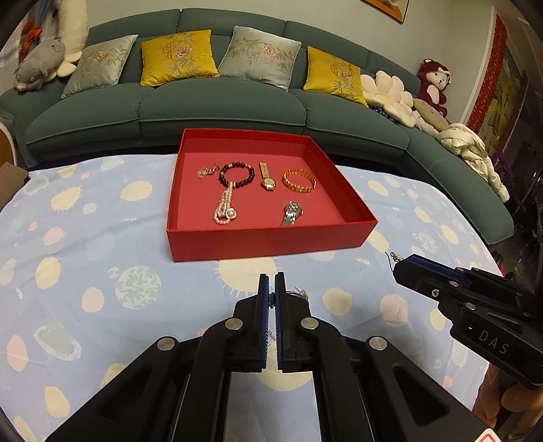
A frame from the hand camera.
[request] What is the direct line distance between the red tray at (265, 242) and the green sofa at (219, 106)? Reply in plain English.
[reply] As the crow flies, the red tray at (265, 242) to the green sofa at (219, 106) is 732 mm.
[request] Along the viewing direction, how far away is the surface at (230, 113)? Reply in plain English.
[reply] The z-distance from the camera to the surface at (230, 113) is 765 mm.
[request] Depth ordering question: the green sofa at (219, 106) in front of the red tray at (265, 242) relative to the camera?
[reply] no
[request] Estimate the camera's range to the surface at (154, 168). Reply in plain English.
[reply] The surface at (154, 168) lies at roughly 318 mm from the camera.
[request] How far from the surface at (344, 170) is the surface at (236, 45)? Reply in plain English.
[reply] Between the surface at (236, 45) and the surface at (344, 170), the distance is 1090 mm.
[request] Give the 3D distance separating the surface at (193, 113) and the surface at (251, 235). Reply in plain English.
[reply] The real-world distance between the surface at (193, 113) and the surface at (251, 235) is approximately 722 mm.
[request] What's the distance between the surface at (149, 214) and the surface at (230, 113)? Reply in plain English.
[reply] The Euclidean distance from the surface at (149, 214) to the surface at (230, 113) measures 658 mm.
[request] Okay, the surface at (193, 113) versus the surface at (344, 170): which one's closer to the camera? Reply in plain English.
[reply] Out of the surface at (193, 113) and the surface at (344, 170), closest to the camera is the surface at (344, 170).
